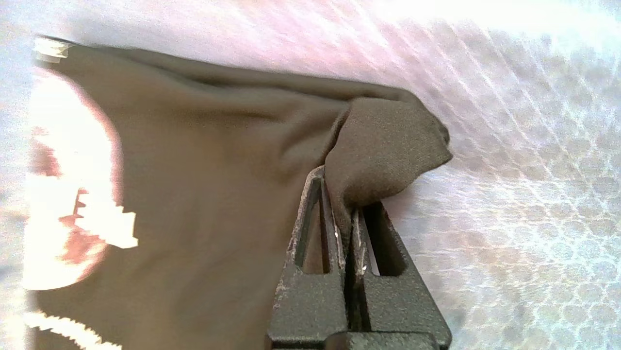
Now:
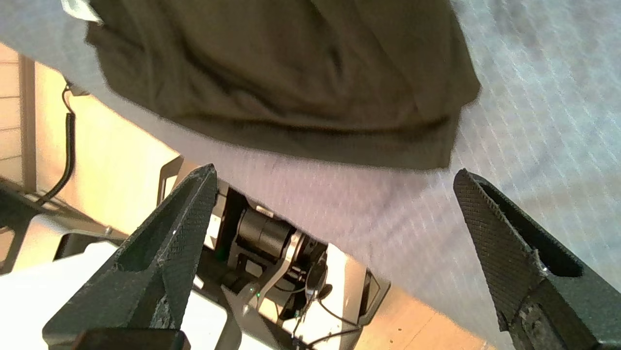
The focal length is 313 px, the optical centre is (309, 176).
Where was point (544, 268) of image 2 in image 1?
on the gripper
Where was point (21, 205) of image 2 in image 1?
out of view
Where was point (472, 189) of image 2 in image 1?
on the gripper
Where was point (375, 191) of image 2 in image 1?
out of view
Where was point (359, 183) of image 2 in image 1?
out of view
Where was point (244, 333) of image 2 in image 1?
out of view
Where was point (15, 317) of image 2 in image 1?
out of view
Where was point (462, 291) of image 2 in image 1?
out of view
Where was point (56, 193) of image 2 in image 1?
out of view
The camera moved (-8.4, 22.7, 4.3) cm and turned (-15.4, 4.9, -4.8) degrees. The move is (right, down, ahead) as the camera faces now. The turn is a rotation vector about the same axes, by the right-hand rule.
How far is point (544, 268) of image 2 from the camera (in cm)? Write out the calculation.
Match in image 1: it moves with the camera, so can't triangulate
Depth by eye: about 6.8 cm
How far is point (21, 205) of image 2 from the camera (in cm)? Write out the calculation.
Match in image 1: out of view, so can't triangulate
Depth by eye: about 39.6 cm
